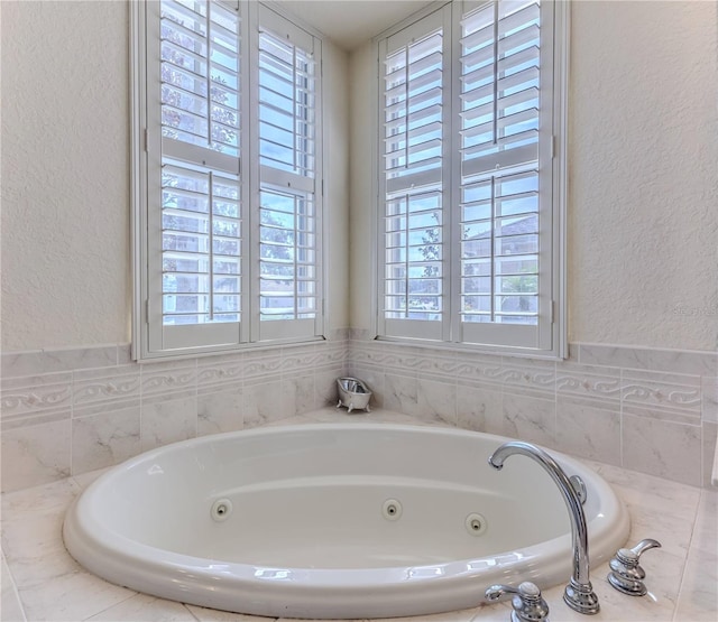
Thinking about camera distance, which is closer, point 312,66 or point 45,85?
point 45,85

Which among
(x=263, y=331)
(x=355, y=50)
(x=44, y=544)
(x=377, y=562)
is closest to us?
(x=44, y=544)

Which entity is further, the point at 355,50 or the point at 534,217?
the point at 355,50

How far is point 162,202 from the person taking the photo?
164cm

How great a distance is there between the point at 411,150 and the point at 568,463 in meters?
1.59

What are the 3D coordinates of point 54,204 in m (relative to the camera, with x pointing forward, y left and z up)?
(1.39, 1.04, 0.36)

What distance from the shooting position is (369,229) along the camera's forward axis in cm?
236

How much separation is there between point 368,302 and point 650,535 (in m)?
1.63

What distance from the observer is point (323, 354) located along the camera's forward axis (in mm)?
2334

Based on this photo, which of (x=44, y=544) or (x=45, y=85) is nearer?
(x=44, y=544)

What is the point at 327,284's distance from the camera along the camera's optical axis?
234 centimetres

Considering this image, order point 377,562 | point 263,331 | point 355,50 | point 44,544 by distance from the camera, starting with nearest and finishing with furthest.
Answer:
point 44,544 < point 377,562 < point 263,331 < point 355,50

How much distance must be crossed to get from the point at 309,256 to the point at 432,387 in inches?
37.9

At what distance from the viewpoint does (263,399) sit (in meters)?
2.03

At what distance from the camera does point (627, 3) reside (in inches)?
58.2

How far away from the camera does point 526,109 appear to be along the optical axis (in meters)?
1.72

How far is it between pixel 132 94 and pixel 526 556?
1945 mm

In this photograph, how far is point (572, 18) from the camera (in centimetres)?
159

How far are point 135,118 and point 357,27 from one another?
1.37 metres

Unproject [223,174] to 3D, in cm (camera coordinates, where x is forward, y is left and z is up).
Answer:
(185, 61, 62)

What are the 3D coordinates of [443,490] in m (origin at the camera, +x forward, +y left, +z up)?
(1.73, -0.36, -0.76)

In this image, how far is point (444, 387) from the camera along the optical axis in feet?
6.64

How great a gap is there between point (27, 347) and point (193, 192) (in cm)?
83
